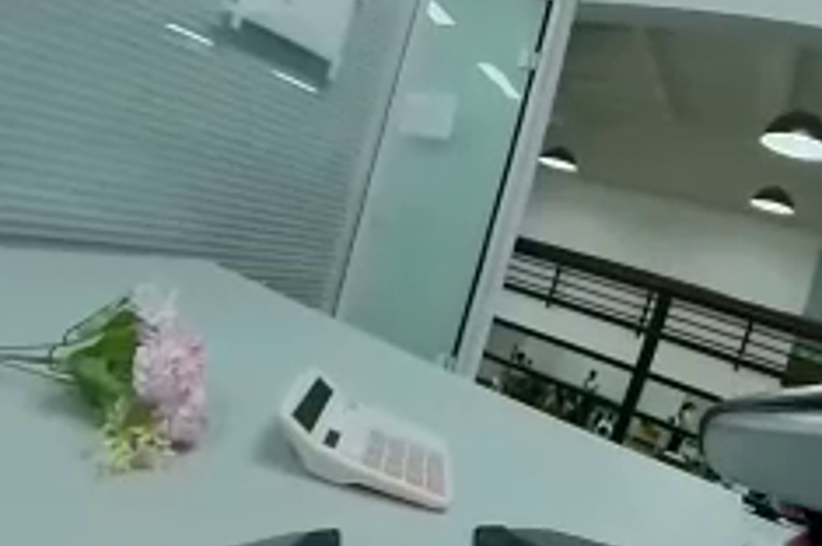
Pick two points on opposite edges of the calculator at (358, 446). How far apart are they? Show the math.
Actual size ≈ 15.0 cm
Edge pixels: (280, 405), (450, 495)
Apparent size = √((450 - 280)² + (495 - 405)²) = 192 px
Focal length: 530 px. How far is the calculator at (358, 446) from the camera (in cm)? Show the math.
Depth = focal length × actual size / apparent size = 530 × 15.0 / 192 = 41.4 cm
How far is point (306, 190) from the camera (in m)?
1.364
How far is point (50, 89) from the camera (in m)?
0.779
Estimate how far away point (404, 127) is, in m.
1.766
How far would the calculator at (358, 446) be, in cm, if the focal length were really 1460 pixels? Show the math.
Depth = focal length × actual size / apparent size = 1460 × 15.0 / 192 = 114.1 cm
